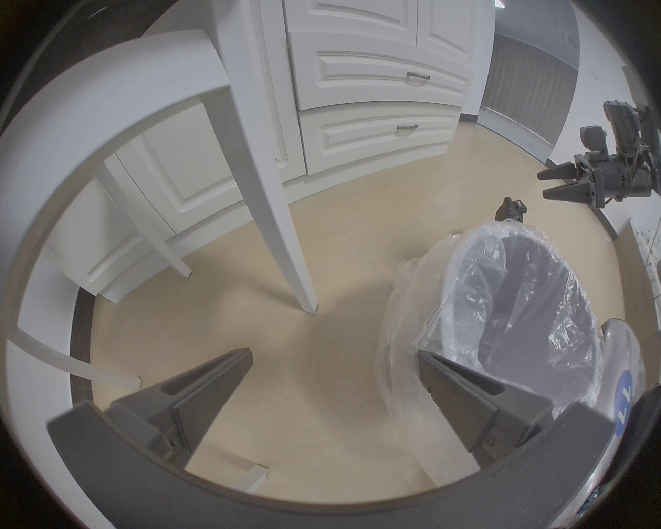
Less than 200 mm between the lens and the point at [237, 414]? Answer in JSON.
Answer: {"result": false}
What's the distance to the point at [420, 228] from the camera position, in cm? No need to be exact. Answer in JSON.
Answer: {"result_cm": 46}
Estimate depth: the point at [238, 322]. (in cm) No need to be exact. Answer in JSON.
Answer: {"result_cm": 34}
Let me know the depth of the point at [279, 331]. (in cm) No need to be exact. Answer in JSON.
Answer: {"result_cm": 33}
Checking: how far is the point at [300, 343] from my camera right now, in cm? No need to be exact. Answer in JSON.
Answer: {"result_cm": 32}
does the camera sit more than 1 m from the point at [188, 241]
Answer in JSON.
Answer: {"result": false}
